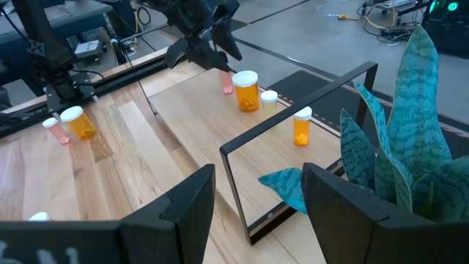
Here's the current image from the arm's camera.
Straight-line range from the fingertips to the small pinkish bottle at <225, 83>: 16.2 inches.
